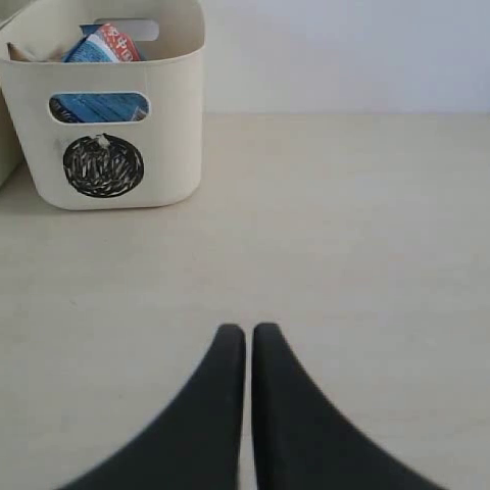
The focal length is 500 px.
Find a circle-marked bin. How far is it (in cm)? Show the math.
Position in the image: (142, 163)
Opposite edges: (8, 105), (202, 105)
Size in the image = 202 - 8 = 194 px
Real size: about 15.8 cm
Depth = focal length * real size / size in the image = 500 * 15.8 / 194 = 40.7 cm
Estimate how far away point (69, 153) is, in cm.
42.7
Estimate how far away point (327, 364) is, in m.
0.33
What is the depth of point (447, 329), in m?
0.36
